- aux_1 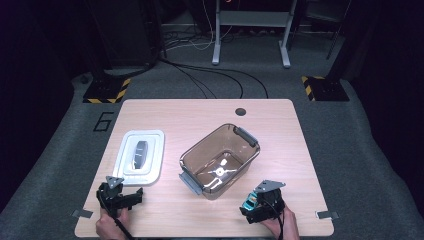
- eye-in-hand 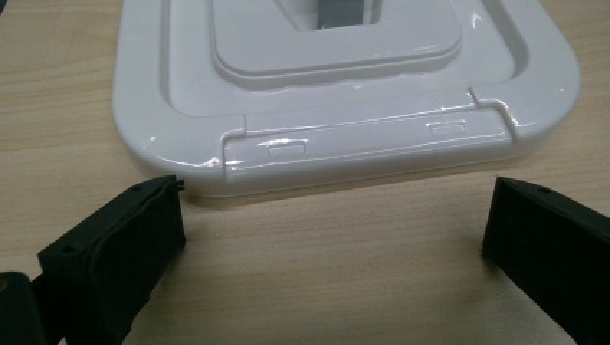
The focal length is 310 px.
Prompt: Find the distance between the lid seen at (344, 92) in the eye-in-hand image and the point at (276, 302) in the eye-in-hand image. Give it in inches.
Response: 3.0

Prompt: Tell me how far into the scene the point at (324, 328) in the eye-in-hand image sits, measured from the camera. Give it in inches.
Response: 3.5

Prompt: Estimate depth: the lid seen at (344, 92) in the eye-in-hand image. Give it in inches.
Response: 4.6

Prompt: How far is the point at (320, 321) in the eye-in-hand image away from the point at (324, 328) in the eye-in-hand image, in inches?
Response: 0.1

